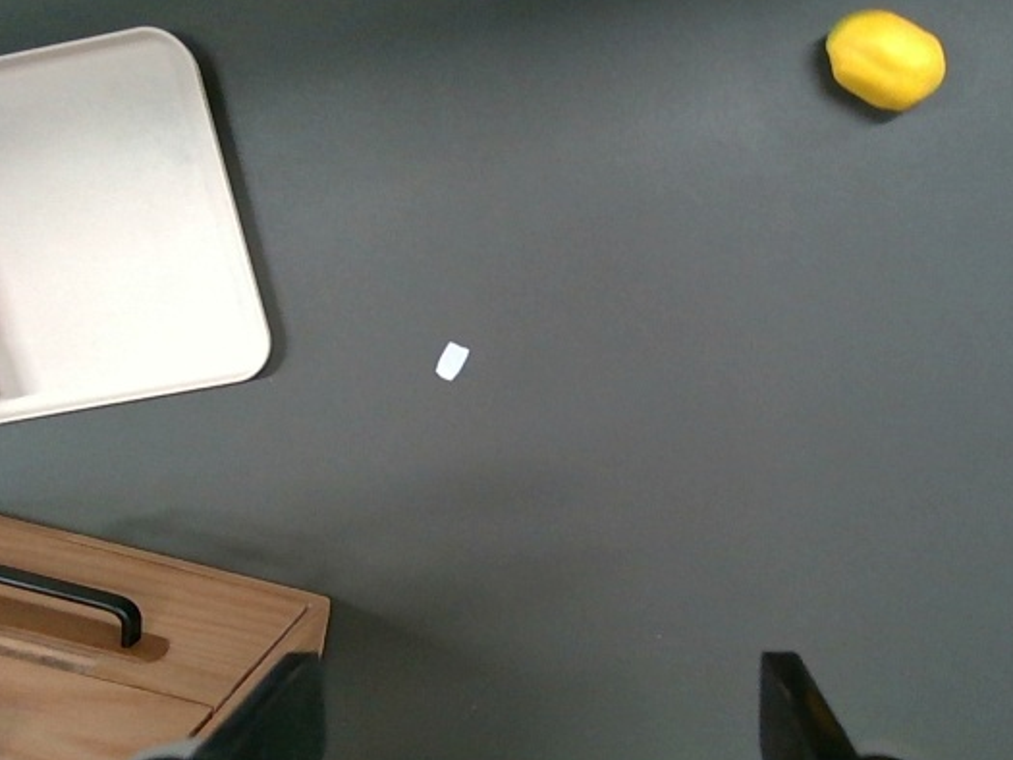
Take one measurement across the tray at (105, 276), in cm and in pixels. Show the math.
Physical size ≈ 26.9 cm
Edges: (53, 47), (115, 402)
Size in the image = sqrt((115 - 53)^2 + (402 - 47)^2) = 360 px
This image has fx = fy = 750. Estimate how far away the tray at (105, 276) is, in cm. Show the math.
Distance = focal length * physical size / size in the image = 750 * 26.9 / 360 = 56.0 cm
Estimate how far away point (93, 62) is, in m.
0.548
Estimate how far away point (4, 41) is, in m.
0.547
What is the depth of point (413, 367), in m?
0.588
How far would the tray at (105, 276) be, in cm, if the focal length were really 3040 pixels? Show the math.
Distance = focal length * physical size / size in the image = 3040 * 26.9 / 360 = 227.2 cm
